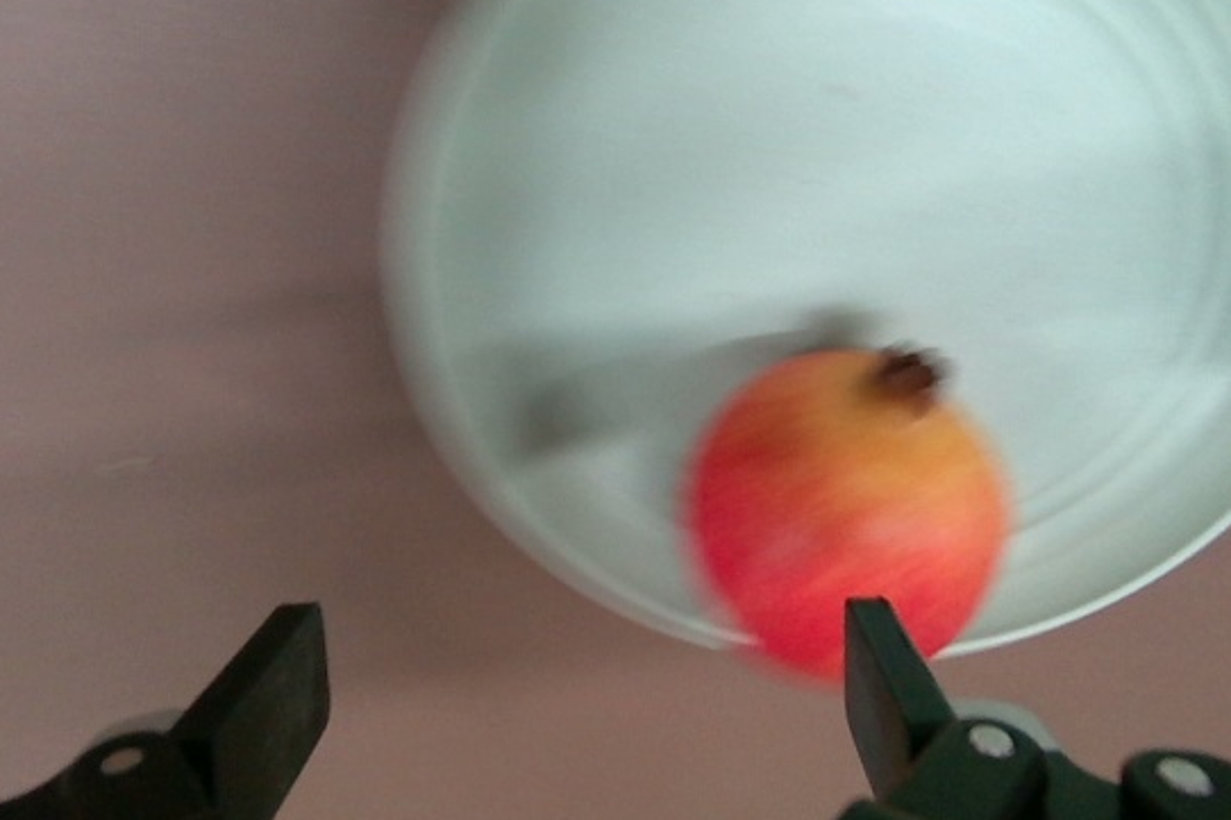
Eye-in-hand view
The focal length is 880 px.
### Which side of centre would the plate at pixel (959, 60) appear on in a copy of this photo wrongly mirrored left-to-right once, right or left?
left

### After a left-right mirror of this image, would the red fruit at pixel (843, 484) sit in the left or right half?
left

